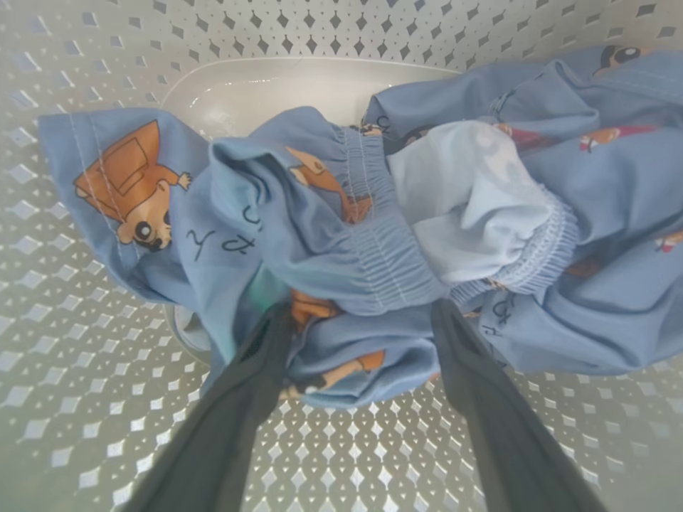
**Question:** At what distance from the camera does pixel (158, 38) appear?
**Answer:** 135 mm

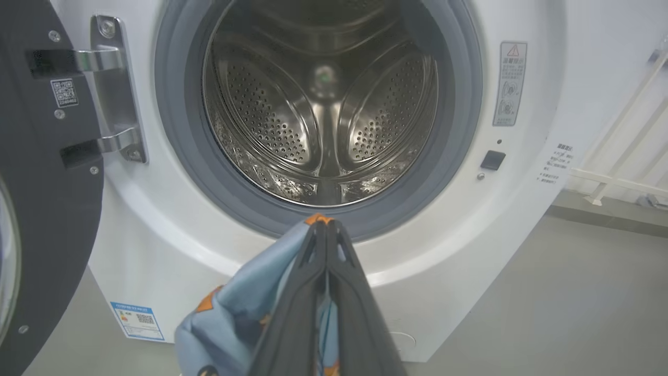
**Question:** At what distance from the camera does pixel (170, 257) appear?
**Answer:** 328 mm

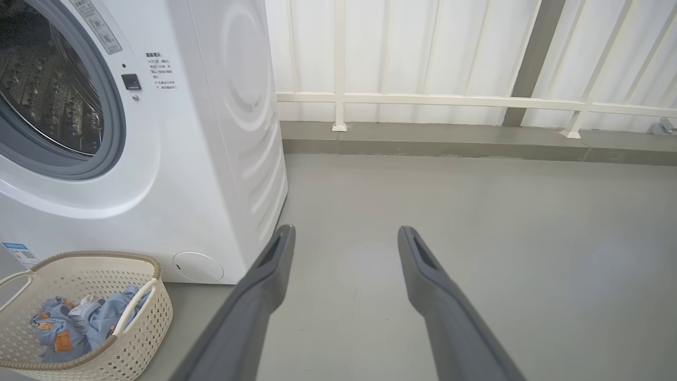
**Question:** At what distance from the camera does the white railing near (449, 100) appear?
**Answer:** 1140 mm

